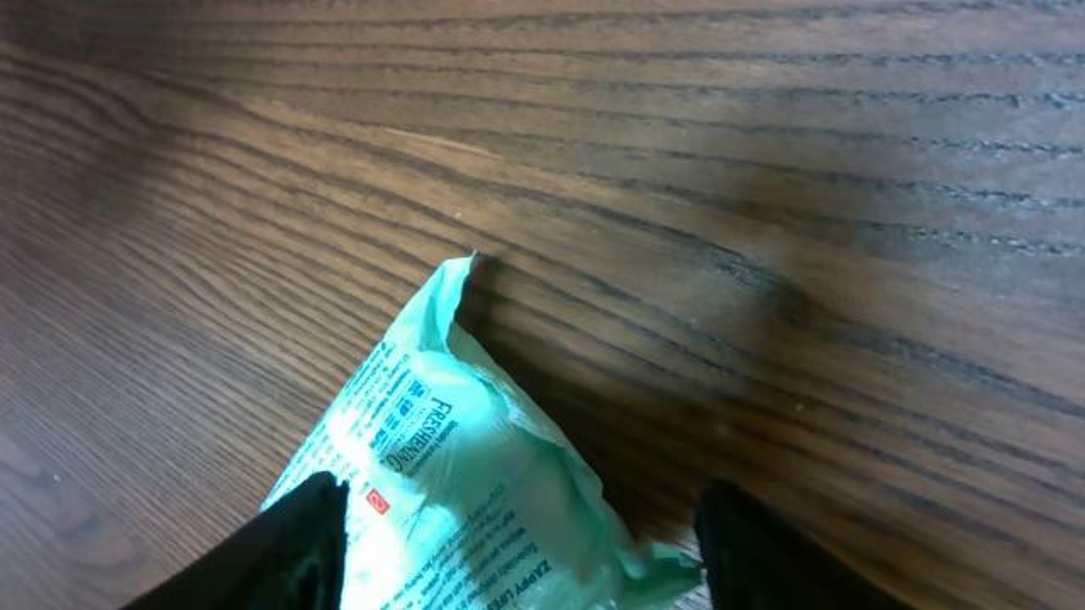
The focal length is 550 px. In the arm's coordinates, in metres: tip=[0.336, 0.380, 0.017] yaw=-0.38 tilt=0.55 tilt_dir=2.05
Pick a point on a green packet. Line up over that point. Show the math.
Green packet: pixel (487, 531)
Where the gripper would land: (536, 504)
Gap right in the image ~ -0.005 m
Gap up in the image ~ -0.002 m
Image right, in the arm's axes = (cos(yaw), sin(yaw)) = (cos(-0.38), sin(-0.38)) = (0.929, -0.371)
Image up, in the arm's axes = (-sin(yaw), cos(yaw)) = (0.371, 0.929)
Move = gap right * image right + gap up * image up = -0.005 * (0.929, -0.371) + (-0.002) * (0.371, 0.929) = (-0.005, 0.000) m
Target = tip + move = (0.336, 0.380) + (-0.005, 0.000) = (0.331, 0.380) m
Distance to move = sqrt((-0.005)**2 + 0.000**2) = 0.005 m
Lined up before moving (within 0.02 m)? 0.005 < 0.02, so yes
